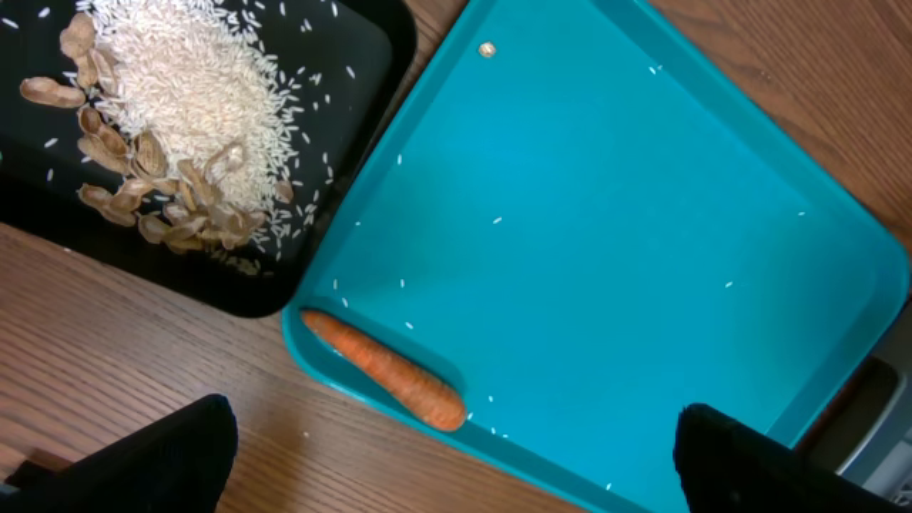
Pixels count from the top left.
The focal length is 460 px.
Please check if the fingers are aligned to the tray located at (596, 247) within 50 mm. -> No.
How much reach is still needed along the approach axis to get level with the carrot located at (413, 385)? In mm, please. A rough figure will do. -> 156 mm.
For the next grasp on the carrot located at (413, 385), shift left or shift right? -> Left.
